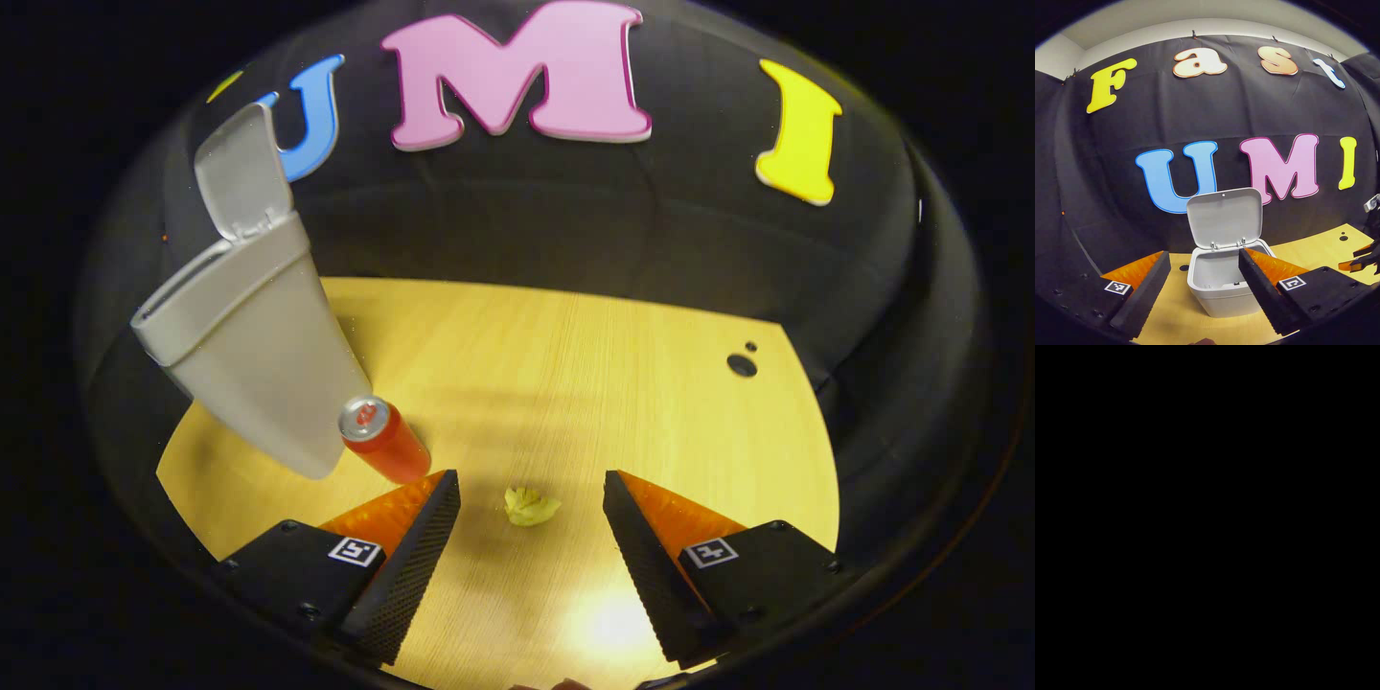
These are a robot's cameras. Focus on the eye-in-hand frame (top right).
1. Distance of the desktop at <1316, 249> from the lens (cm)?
about 55.2 centimetres
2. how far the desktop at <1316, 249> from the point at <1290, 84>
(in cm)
about 95.1 centimetres
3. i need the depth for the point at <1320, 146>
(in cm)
about 56.2 centimetres
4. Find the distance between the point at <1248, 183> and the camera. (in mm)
about 606 millimetres
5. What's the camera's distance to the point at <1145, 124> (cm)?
about 57.6 centimetres
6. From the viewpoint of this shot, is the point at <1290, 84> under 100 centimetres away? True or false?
true
